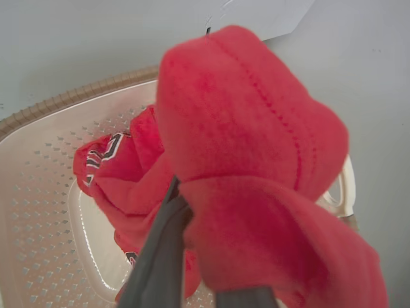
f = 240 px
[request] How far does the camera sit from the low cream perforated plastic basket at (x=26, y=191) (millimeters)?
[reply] 243 mm.
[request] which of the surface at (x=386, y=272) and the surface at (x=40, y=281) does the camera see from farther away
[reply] The surface at (x=386, y=272).
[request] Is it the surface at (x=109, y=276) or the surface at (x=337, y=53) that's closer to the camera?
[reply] The surface at (x=109, y=276).
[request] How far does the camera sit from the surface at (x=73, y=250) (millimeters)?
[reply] 302 mm.
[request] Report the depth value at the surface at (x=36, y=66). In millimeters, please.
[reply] 244 mm.
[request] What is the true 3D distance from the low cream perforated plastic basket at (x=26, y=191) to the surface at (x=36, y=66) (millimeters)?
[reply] 130 mm.
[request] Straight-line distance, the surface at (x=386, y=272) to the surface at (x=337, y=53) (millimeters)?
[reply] 362 mm.
